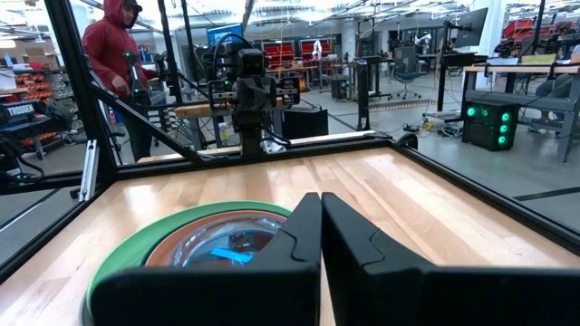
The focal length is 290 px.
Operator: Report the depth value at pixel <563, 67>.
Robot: I'd say 224.8 cm.
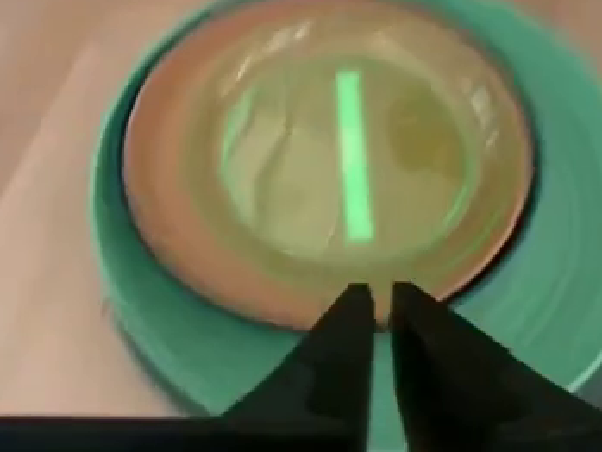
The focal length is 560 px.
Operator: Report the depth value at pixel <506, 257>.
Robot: I'd say 23.8 cm.
